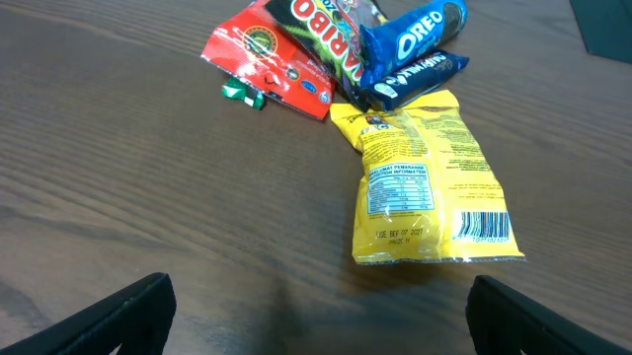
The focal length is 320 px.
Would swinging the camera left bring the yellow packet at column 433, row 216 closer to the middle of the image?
no
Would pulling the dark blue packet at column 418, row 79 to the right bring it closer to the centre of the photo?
no
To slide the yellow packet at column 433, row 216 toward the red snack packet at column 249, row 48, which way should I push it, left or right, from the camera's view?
left
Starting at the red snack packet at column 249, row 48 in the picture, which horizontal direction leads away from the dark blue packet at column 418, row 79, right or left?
left
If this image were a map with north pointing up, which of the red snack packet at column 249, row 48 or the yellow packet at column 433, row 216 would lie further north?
the red snack packet
